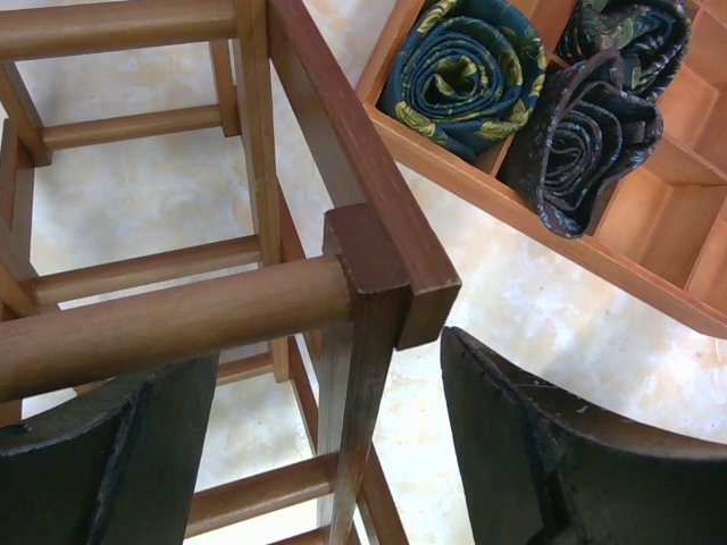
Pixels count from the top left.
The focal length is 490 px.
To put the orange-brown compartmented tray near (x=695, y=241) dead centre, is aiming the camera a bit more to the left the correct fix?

no

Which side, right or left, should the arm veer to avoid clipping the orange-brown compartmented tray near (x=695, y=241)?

left

